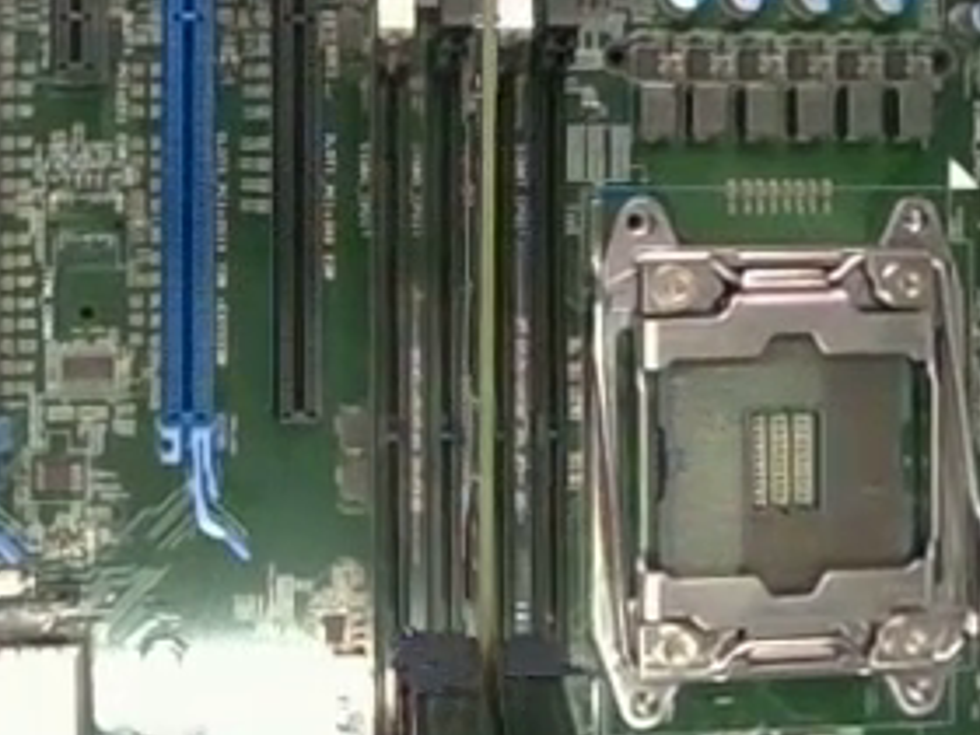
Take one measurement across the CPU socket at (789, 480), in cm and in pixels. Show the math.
Actual size ≈ 8.5 cm
Edge pixels: (780, 251), (797, 678)
Size in the image = √((797 - 780)² + (678 - 251)²) = 427 px
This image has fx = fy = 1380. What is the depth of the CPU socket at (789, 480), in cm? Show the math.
Depth = focal length · actual size / size in the image = 1380 · 8.5 / 427 = 27.5 cm
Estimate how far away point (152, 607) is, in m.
0.265
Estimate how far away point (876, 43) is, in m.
0.281
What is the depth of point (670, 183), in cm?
27.7
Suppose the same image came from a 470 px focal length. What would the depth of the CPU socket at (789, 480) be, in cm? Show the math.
Depth = focal length · actual size / size in the image = 470 · 8.5 / 427 = 9.4 cm
